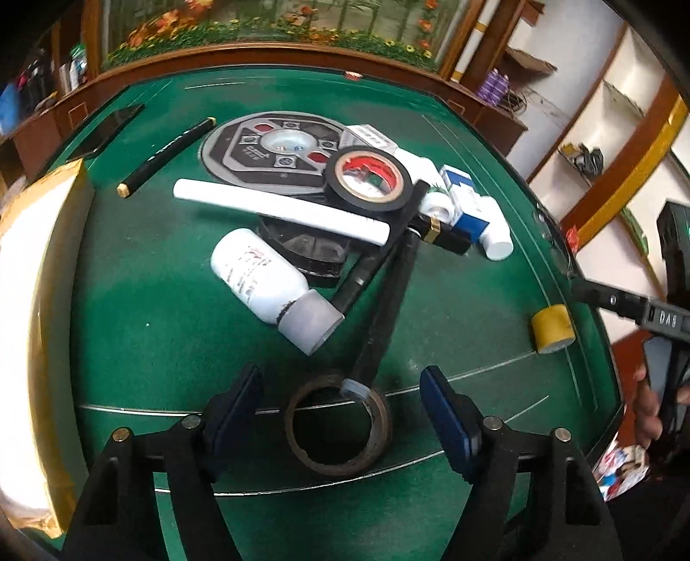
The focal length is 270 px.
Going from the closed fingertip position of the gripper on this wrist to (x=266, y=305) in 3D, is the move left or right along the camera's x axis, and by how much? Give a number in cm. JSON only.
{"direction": "left", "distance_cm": 3.7}

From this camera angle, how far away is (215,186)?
0.466 feet

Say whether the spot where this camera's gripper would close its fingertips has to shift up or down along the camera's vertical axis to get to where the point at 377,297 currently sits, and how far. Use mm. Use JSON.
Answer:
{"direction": "up", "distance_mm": 35}

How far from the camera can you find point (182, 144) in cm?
21.1

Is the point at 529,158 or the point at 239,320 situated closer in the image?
the point at 239,320

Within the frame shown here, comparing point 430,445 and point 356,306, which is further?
point 356,306

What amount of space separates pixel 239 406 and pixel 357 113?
418 mm

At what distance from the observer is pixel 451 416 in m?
0.076

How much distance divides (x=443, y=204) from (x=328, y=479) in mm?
218

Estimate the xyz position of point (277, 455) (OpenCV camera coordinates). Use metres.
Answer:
(-0.033, 0.082, 0.117)

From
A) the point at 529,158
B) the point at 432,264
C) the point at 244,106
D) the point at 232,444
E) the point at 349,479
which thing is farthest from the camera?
the point at 529,158

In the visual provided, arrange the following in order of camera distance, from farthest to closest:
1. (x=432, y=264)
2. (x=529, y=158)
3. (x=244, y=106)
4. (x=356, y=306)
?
(x=529, y=158), (x=244, y=106), (x=432, y=264), (x=356, y=306)

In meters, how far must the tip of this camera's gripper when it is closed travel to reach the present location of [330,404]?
0.026

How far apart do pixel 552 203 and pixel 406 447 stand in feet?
4.957

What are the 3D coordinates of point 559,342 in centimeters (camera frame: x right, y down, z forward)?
(18.7, 3.9, 16.8)

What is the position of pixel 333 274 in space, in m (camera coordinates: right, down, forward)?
(-0.005, -0.014, 0.160)

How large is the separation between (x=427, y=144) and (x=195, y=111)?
1.139ft

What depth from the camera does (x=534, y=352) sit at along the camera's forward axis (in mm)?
192

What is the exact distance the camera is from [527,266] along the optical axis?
25.1 cm

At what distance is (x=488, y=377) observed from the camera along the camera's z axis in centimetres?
16.8

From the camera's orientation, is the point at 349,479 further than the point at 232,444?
Yes

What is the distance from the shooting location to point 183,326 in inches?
5.42

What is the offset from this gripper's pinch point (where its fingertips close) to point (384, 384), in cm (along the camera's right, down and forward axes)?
(2.6, 1.7, 2.0)

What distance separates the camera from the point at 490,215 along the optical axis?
217mm

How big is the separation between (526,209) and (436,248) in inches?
10.28

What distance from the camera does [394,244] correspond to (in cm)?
17.8

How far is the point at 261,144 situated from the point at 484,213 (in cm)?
23.6
